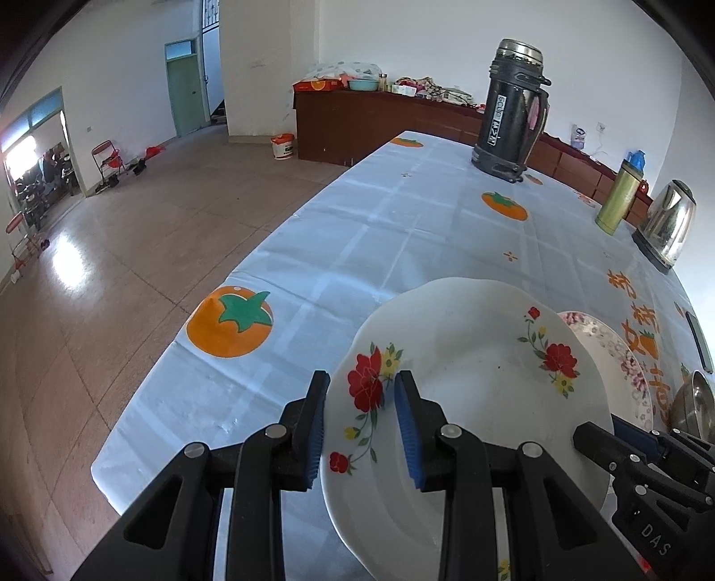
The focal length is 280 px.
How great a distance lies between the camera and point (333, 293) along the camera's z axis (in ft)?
0.849

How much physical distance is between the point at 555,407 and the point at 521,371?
0.035m

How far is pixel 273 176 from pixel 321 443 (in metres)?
2.661

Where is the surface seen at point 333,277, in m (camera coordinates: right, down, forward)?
(-0.027, -0.031, 0.273)

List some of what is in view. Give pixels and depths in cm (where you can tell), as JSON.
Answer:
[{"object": "green flask", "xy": [618, 197]}, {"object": "table", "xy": [357, 233], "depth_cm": 32.2}, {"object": "black thermos jug", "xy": [509, 107], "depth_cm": 38.0}, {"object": "tiled floor", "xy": [112, 268]}, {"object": "steel kettle", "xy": [668, 223]}]

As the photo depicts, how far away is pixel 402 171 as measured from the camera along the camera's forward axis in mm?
458

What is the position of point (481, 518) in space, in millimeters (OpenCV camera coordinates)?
(27, 46, 43)

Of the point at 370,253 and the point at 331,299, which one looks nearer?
the point at 331,299

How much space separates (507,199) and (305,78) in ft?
8.345

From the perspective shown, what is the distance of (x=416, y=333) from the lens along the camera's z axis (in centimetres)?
13.8

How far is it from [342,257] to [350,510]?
0.814 ft

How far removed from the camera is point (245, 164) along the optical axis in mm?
2526

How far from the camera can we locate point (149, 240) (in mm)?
1680

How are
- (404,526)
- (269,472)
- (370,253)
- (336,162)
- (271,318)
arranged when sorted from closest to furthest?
(269,472)
(404,526)
(271,318)
(370,253)
(336,162)

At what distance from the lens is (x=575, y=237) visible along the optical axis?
0.377 metres

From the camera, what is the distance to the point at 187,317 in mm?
1243

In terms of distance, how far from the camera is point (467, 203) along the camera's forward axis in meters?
0.395

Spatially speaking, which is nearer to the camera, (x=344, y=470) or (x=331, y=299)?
(x=344, y=470)
